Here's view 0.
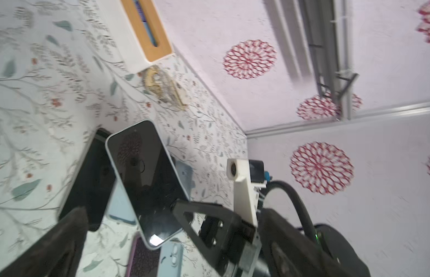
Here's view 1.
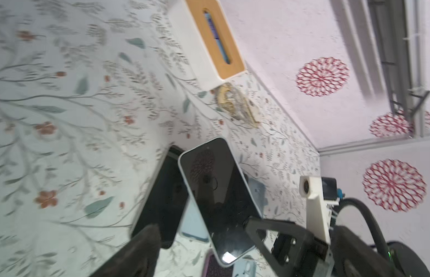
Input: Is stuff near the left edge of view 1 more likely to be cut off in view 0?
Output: Yes.
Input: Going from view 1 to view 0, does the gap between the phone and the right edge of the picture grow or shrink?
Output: Grow.
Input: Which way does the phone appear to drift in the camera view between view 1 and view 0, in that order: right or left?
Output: Left.
